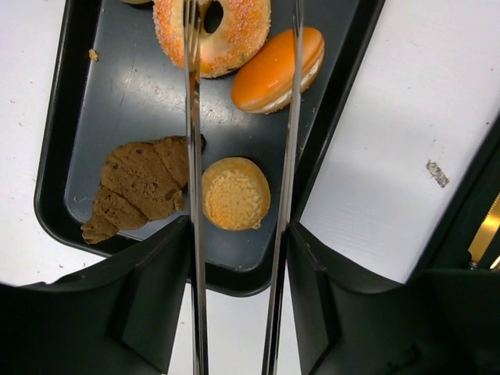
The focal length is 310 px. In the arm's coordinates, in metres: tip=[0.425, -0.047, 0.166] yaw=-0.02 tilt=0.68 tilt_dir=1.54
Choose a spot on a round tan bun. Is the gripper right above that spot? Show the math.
Round tan bun: pixel (237, 194)
Spot straight below the gripper: (242, 182)
Offset right in the image ≈ -0.005 m
Offset up in the image ≈ -0.010 m
Image right, in the arm's axes = (cos(yaw), sin(yaw)) = (cos(-0.02), sin(-0.02)) = (1.000, -0.020)
Image up, in the arm's axes = (-sin(yaw), cos(yaw)) = (0.020, 1.000)
Move = offset right · image right + offset up · image up = -0.005 · (1.000, -0.020) + (-0.010) · (0.020, 1.000) = (-0.005, -0.010) m
New position = tip + move = (0.425, -0.047) + (-0.005, -0.010) = (0.420, -0.057) m
Length of the move = √((-0.005)² + (-0.010)²) = 0.011 m
Lined up (within 0.02 m)? 0.011 < 0.02, so yes
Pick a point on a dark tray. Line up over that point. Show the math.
Dark tray: pixel (112, 101)
Spot straight below the gripper: (242, 182)
Offset right in the image ≈ -0.121 m
Offset up in the image ≈ 0.069 m
Image right, in the arm's axes = (cos(yaw), sin(yaw)) = (cos(-0.02), sin(-0.02)) = (1.000, -0.020)
Image up, in the arm's axes = (-sin(yaw), cos(yaw)) = (0.020, 1.000)
Move = offset right · image right + offset up · image up = -0.121 · (1.000, -0.020) + 0.069 · (0.020, 1.000) = (-0.120, 0.071) m
New position = tip + move = (0.425, -0.047) + (-0.120, 0.071) = (0.305, 0.024) m
Length of the move = √((-0.120)² + 0.071²) = 0.139 m
Lined up already (within 0.02 m)? 0.139 ≥ 0.02, so no
